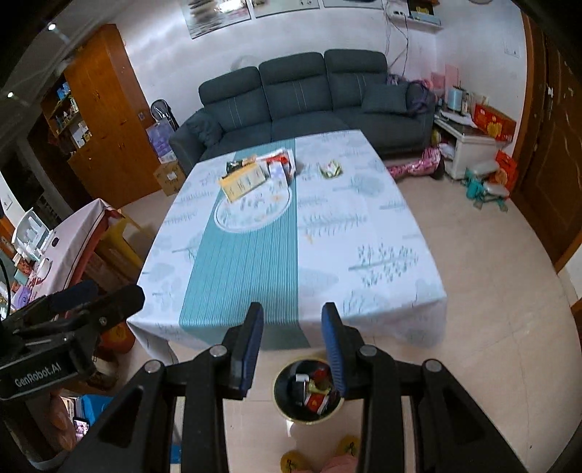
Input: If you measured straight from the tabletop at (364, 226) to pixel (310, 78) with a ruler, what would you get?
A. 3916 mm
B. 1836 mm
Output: B.
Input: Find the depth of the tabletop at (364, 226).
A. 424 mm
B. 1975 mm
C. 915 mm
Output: A.
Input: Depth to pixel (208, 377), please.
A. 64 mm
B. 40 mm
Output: A.
